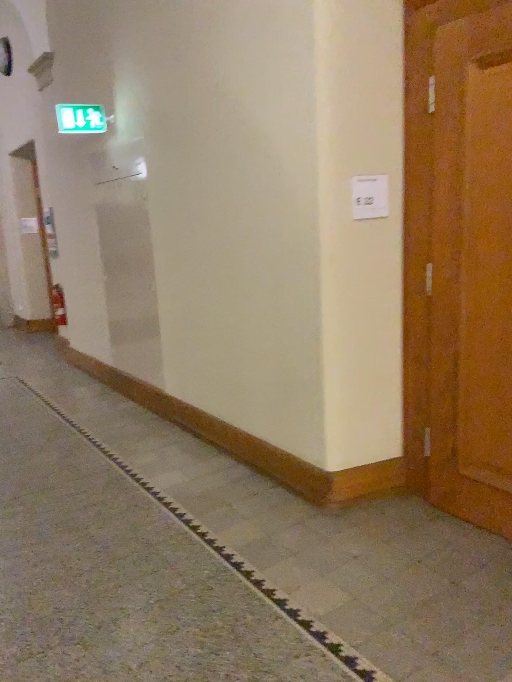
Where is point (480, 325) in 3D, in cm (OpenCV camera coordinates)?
(105, -4, 263)

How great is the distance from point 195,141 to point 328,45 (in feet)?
4.23

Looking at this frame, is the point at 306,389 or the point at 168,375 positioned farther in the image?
the point at 168,375

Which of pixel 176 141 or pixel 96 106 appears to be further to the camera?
pixel 96 106

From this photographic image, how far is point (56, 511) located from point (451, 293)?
240cm

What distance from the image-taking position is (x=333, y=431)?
116 inches

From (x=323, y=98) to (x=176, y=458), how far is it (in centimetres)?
239

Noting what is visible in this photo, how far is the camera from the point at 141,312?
485cm

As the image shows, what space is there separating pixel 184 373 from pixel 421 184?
2311mm

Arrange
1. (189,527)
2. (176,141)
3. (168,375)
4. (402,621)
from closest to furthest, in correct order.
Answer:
(402,621)
(189,527)
(176,141)
(168,375)

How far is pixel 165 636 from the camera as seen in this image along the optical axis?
215cm

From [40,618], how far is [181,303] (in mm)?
2374

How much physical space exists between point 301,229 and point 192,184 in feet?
3.90

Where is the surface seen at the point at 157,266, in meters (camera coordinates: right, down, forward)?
(-0.77, -0.53, 4.45)

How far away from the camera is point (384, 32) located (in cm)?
265

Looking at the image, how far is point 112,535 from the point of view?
9.39 ft

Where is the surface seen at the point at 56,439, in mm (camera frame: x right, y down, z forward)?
(-1473, 786, 4191)

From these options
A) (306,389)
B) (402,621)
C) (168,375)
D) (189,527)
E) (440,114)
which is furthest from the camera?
(168,375)

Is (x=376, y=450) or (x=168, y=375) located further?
(x=168, y=375)

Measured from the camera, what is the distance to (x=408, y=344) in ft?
9.86

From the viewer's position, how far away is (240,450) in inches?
146

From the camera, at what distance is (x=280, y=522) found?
2.93 metres

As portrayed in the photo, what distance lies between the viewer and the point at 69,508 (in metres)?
3.15
